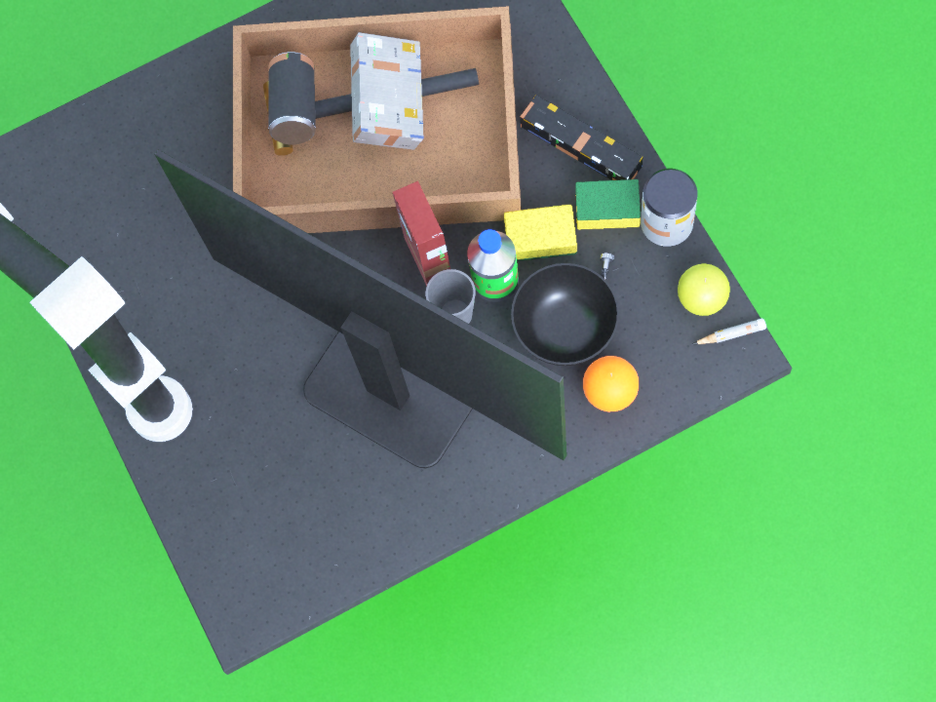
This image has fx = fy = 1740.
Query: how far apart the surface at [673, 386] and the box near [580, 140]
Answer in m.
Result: 0.38 meters
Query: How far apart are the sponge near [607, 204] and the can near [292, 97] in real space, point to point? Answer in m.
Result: 0.47 meters
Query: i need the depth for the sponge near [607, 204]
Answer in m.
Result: 2.43 meters
